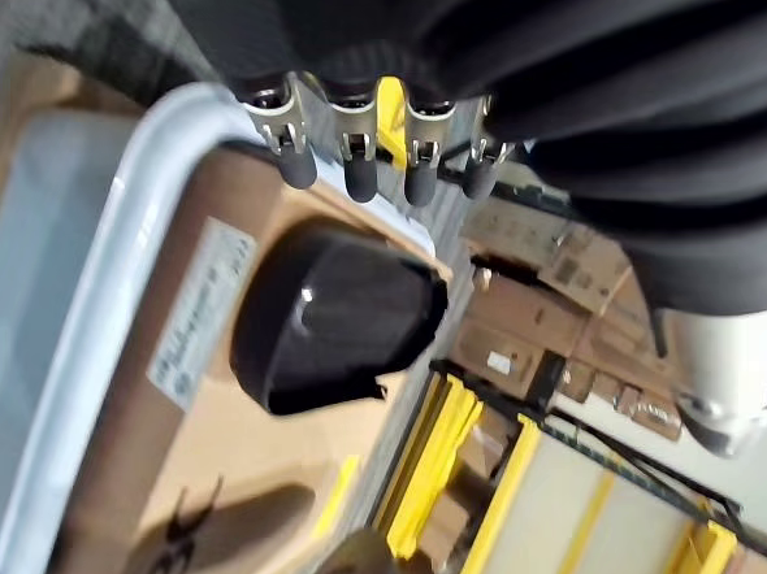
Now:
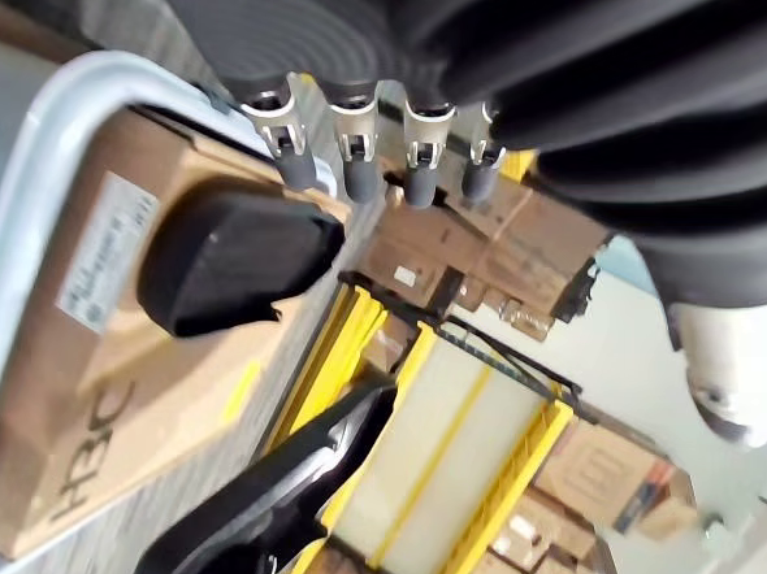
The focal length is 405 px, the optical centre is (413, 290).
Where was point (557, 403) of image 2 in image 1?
[711, 525]
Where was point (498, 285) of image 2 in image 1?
[609, 369]
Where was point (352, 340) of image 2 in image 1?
[447, 437]
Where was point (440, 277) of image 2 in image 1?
[538, 362]
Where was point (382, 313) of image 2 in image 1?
[477, 405]
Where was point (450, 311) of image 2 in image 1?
[553, 402]
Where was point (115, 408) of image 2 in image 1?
[198, 512]
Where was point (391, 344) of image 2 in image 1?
[490, 443]
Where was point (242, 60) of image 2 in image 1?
on the gripper
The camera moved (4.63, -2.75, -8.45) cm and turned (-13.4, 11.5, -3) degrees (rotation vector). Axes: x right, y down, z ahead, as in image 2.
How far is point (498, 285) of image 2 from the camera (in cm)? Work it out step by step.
Match in image 1: (609, 369)
Lens distortion: small
Without the rotation = (609, 369) rotated by (13.4, -11.5, 3) degrees = (512, 278)
Disparity in x = 512 − 498 = 14 px
Pixels from centre = 512 − 413 = 99 px
Depth = (focal length × move right − pixels from centre × move ahead) / disparity = (405 × 4.63 − 99 × (-8.45)) / 14 = (1875.15 − (-836.55)) / 14 = 2711.7 / 14 = 193.7 cm
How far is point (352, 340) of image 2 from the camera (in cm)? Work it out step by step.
Match in image 1: (447, 437)
Lens distortion: small
Without the rotation = (447, 437) rotated by (13.4, -11.5, 3) degrees = (360, 336)
Disparity in x = 360 − 352 = 8 px, too small to triangulate
Depth ≈ 202.7 cm
